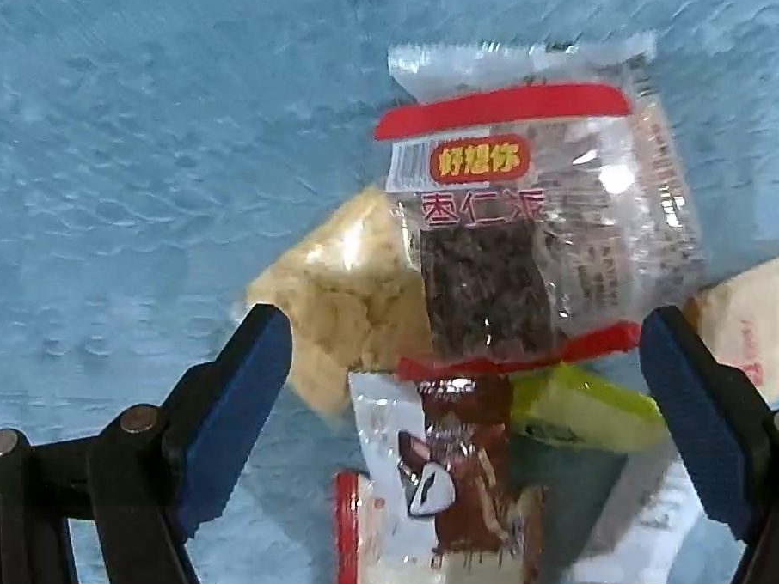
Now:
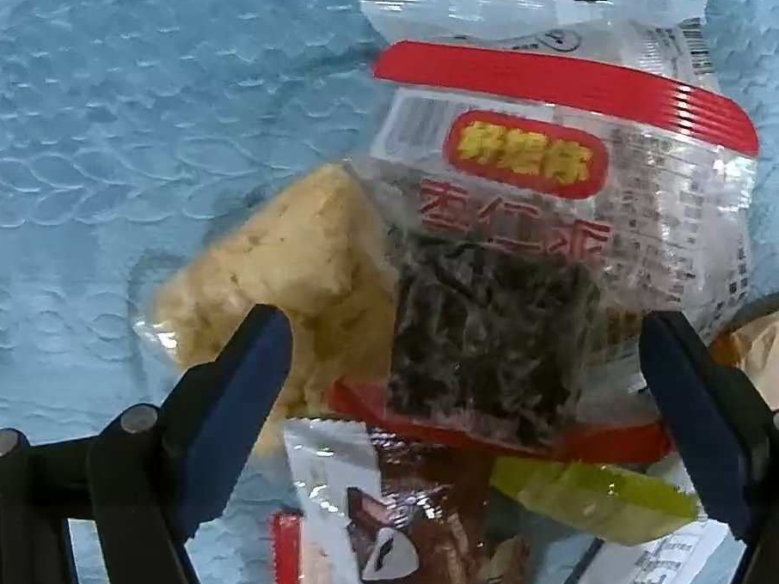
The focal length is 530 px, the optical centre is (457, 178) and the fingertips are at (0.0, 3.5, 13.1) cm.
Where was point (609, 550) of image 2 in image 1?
[615, 490]
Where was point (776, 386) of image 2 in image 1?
[736, 338]
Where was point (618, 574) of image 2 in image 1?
[626, 514]
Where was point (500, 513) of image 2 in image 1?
[521, 464]
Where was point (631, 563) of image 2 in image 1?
[635, 502]
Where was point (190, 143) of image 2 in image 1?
[262, 180]
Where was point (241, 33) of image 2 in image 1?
[296, 93]
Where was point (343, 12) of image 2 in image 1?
[374, 73]
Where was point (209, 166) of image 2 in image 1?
[279, 196]
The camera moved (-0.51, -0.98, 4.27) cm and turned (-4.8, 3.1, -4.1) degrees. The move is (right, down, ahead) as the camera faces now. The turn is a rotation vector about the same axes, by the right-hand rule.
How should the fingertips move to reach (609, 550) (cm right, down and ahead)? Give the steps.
Match in image 1: (615, 490)
Lens distortion: too large to triangulate
Estimated depth ~ 12.5 cm
Right of the camera ~ 4.5 cm
Down from the camera ~ 11.1 cm
From the fingertips = (right, down, depth) - fingertips = (4.5, 11.1, 12.5) - (0.0, 3.5, 13.1) = (4.5, 7.6, -0.6) cm
Is that point where the fingertips would close? no
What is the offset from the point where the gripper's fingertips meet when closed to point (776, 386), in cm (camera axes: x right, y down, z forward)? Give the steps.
Match in image 1: (736, 338)
Lens distortion: too large to triangulate
Estimated depth ~ 11.8 cm
Right of the camera ~ 8.7 cm
Down from the camera ~ 5.7 cm
From the fingertips = (right, down, depth) - fingertips = (8.7, 5.7, 11.8) - (0.0, 3.5, 13.1) = (8.7, 2.2, -1.3) cm
Is that point where the fingertips would close? no
